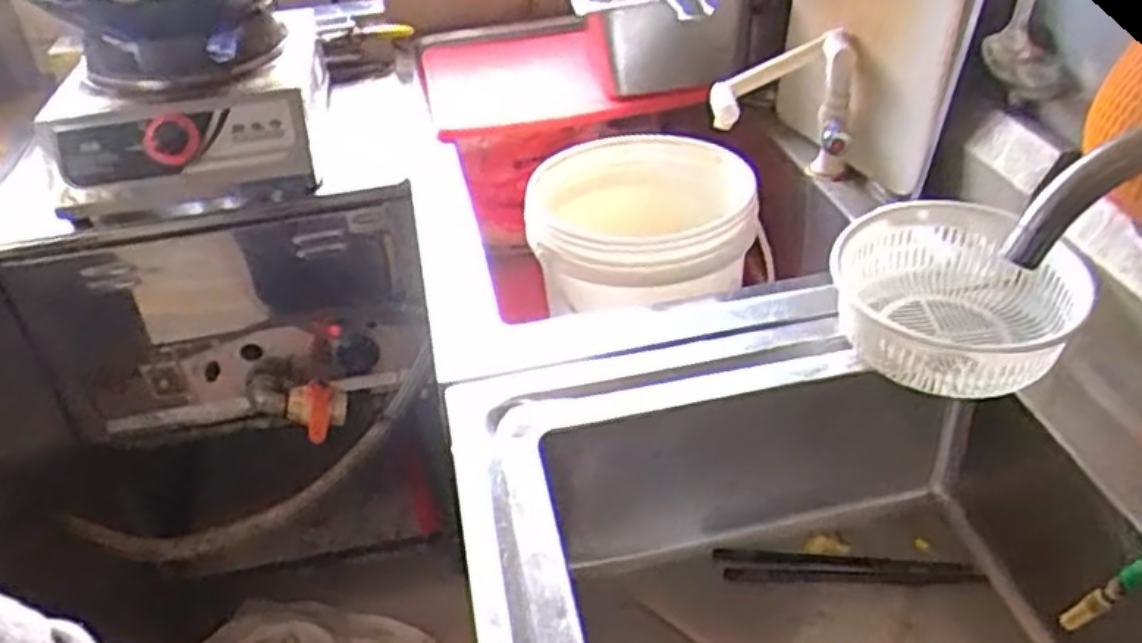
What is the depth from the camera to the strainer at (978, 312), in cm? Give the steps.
Edges: (836, 298), (1096, 298)
Actual size across the line of sight: about 23.8 cm
Size in pixels = 1096 - 836 = 260 px
Focal length: about 920 px
Distance = focal length * actual size / size in pixels = 920 * 23.8 / 260 = 84.2 cm
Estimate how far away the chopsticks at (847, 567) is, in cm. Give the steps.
Edges: (716, 562), (985, 579)
Actual size across the line of sight: about 26.1 cm
Size in pixels = sqrt((985 - 716)^2 + (579 - 562)^2) = 270 px
Distance = focal length * actual size / size in pixels = 920 * 26.1 / 270 = 88.9 cm
